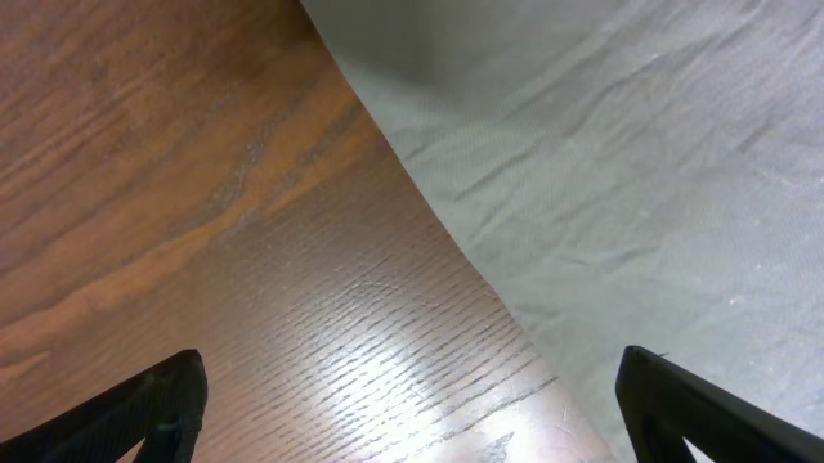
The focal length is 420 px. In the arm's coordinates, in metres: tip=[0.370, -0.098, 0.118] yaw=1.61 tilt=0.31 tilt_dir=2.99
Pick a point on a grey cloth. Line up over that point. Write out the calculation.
Grey cloth: pixel (601, 124)
Spot straight below the gripper: (395, 267)
Offset right in the picture ~ 0.095 m
Offset up in the picture ~ 0.070 m
Picture right, in the arm's axes = (cos(yaw), sin(yaw)) = (cos(1.61), sin(1.61)) = (-0.039, 0.999)
Picture up, in the arm's axes = (-sin(yaw), cos(yaw)) = (-0.999, -0.039)
Move = offset right * picture right + offset up * picture up = 0.095 * (-0.039, 0.999) + 0.070 * (-0.999, -0.039) = (-0.074, 0.092) m
New position = tip + move = (0.370, -0.098) + (-0.074, 0.092) = (0.296, -0.006) m
Length of the move = sqrt((-0.074)**2 + 0.092**2) = 0.118 m
Lined up before moving (within 0.02 m)? 0.118 >= 0.02, so no
